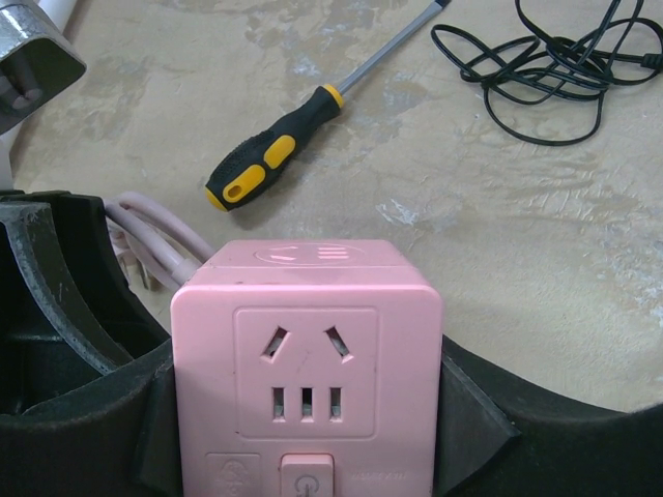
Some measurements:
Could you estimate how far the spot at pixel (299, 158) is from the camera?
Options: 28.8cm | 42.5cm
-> 28.8cm
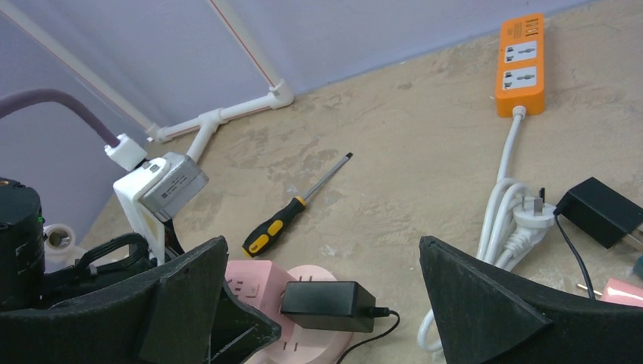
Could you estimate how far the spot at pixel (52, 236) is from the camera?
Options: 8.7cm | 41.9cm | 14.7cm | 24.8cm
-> 41.9cm
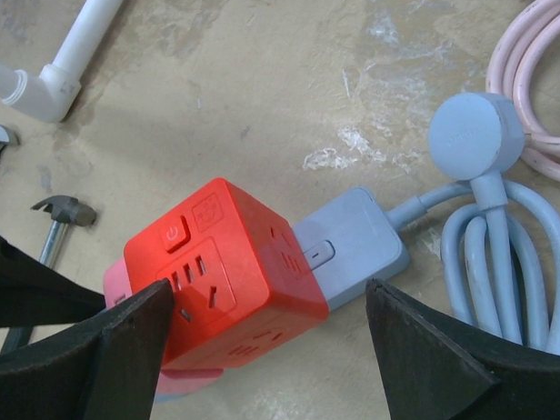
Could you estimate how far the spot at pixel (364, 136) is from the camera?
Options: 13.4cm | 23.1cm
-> 23.1cm
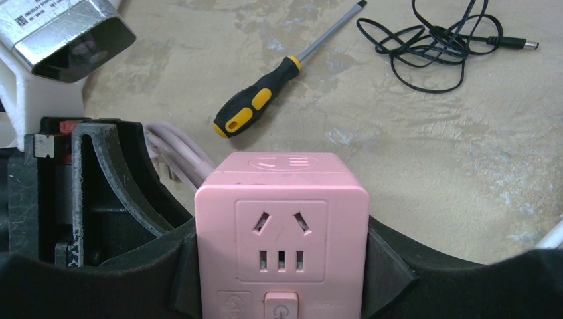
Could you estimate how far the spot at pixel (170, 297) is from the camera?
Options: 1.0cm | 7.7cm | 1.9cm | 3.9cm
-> 7.7cm
